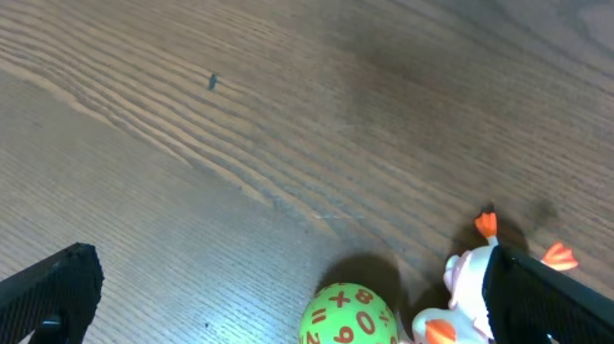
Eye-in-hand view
Measuring each object's horizontal distance from the right edge of the image, which is closer, the bird located at (x=463, y=292) or the ball located at (x=347, y=318)?

the bird

If a flashlight at the bird located at (x=463, y=292) were aimed straight at the ball located at (x=347, y=318), which way across the photo would its beam point, right or left?

left

